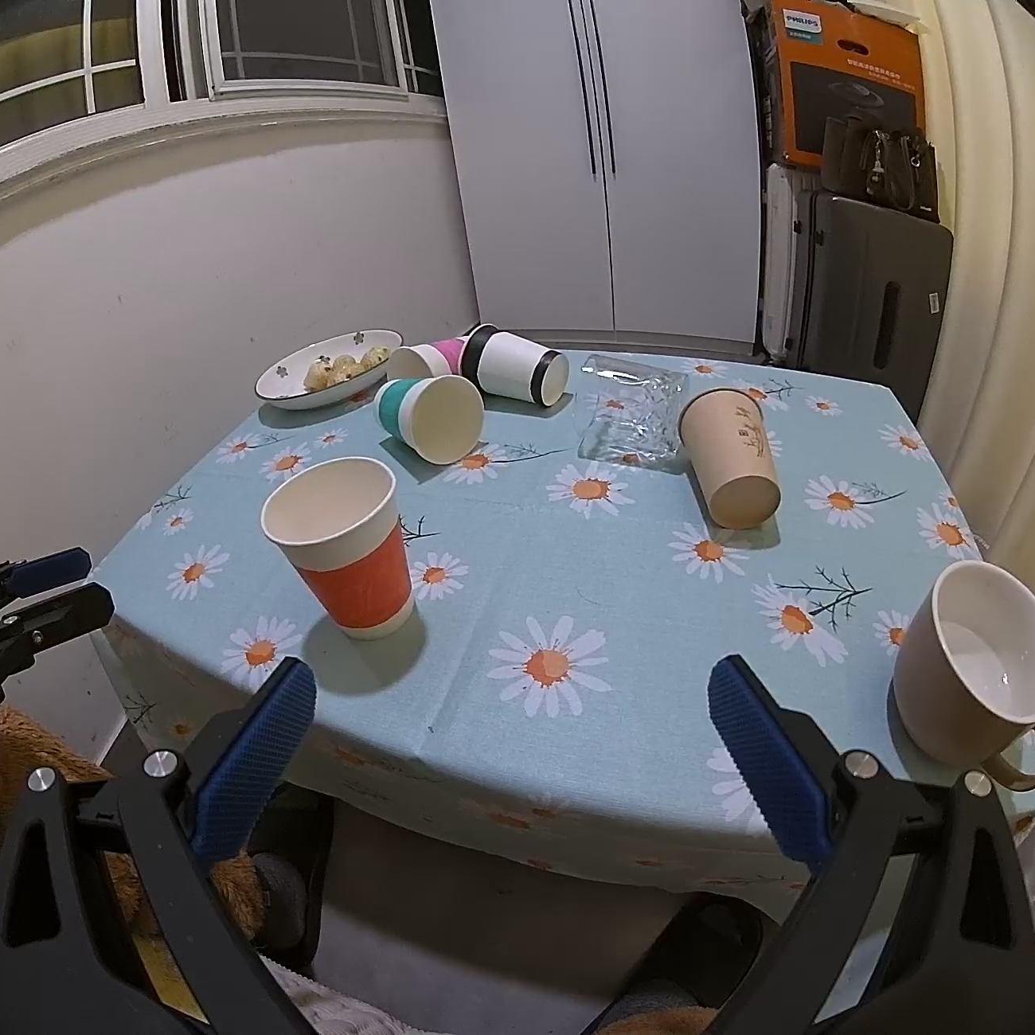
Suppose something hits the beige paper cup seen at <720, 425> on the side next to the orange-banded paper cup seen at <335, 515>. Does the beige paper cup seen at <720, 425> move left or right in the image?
right
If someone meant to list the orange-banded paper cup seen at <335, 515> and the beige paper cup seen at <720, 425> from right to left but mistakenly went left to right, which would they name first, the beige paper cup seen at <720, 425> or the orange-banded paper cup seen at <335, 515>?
the orange-banded paper cup
